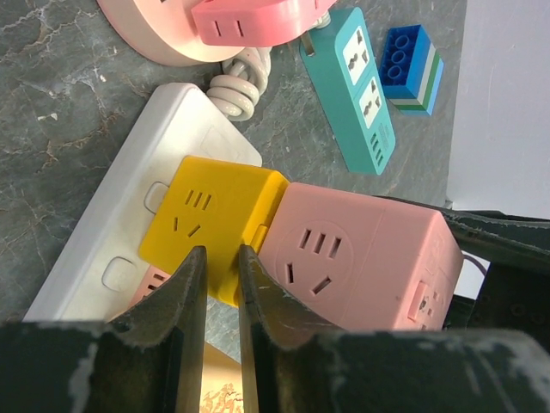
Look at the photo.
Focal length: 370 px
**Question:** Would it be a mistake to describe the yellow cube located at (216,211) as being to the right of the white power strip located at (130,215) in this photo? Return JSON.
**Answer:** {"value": "no"}

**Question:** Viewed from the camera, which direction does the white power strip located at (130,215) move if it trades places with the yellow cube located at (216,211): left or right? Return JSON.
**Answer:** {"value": "right"}

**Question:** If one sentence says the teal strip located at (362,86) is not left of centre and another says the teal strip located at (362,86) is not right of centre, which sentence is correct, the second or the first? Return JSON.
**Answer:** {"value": "the first"}

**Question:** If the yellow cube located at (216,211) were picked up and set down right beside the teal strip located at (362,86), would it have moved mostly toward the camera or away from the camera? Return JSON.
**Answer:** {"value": "away from the camera"}

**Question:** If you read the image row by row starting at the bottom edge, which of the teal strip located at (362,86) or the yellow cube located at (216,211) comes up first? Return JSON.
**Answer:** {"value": "the yellow cube"}

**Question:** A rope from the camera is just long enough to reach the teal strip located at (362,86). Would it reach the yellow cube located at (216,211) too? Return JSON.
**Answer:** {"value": "yes"}

